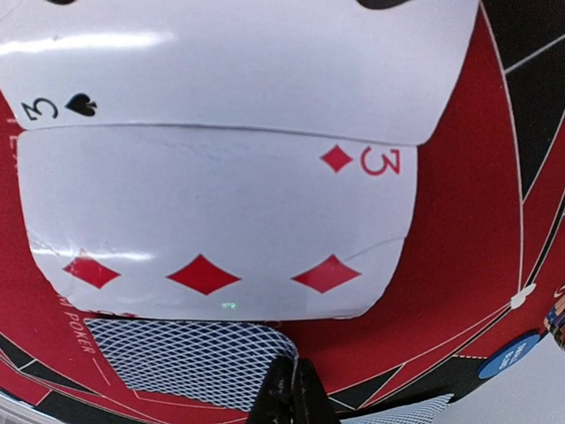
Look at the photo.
how much the gripper must go left-right, up-down and front-back for touching the face-down card seen at (177, 358) in millimetres? A rough figure will do.

40 millimetres left, 4 millimetres up and 0 millimetres forward in the hand's frame.

